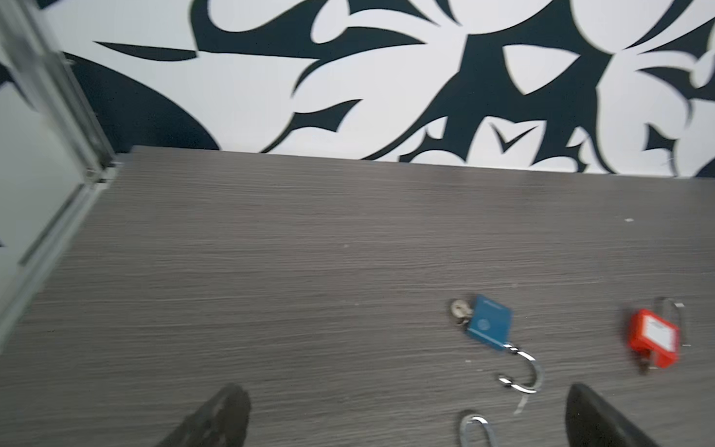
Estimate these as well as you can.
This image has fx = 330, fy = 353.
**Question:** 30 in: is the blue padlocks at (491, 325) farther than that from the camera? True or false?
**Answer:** False

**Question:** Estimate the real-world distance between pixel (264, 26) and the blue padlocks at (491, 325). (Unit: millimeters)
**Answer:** 410 mm

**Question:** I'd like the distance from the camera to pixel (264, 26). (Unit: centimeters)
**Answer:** The camera is 40.7 cm from pixel (264, 26).

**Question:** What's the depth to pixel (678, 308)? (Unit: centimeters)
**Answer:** It's about 35.5 cm away.

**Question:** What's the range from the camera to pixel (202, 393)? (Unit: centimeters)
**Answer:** 28.6 cm from the camera.

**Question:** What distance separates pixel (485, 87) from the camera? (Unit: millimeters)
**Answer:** About 458 mm from the camera.

